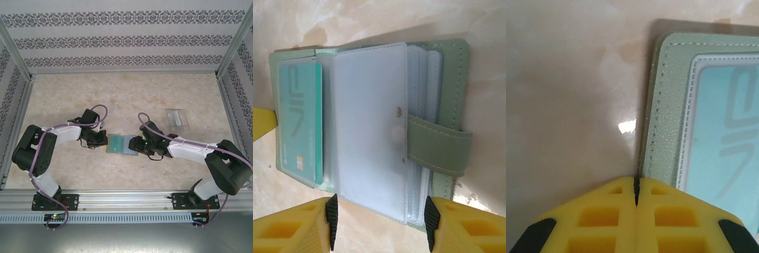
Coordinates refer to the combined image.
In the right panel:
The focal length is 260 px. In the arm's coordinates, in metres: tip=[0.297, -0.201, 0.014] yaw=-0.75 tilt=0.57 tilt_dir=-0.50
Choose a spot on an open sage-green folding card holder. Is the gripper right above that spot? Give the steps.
Open sage-green folding card holder: at (669, 113)
Going straight down, the gripper lands at: (634, 188)
Gap right in the picture ≈ 0.010 m
Gap up in the picture ≈ 0.029 m
Picture right, in the arm's axes = (cos(yaw), sin(yaw)) = (cos(-0.75), sin(-0.75)) = (0.732, -0.682)
Picture up, in the arm's axes = (-sin(yaw), cos(yaw)) = (0.682, 0.732)
Move = gap right × picture right + gap up × picture up = 0.010 × (0.732, -0.682) + 0.029 × (0.682, 0.732) = (0.027, 0.014) m
Target = tip + move = (0.297, -0.201) + (0.027, 0.014) = (0.324, -0.187) m
Length of the move = √(0.027² + 0.014²) = 0.030 m
Lined up (within 0.02 m)? 0.030 ≥ 0.02, so no
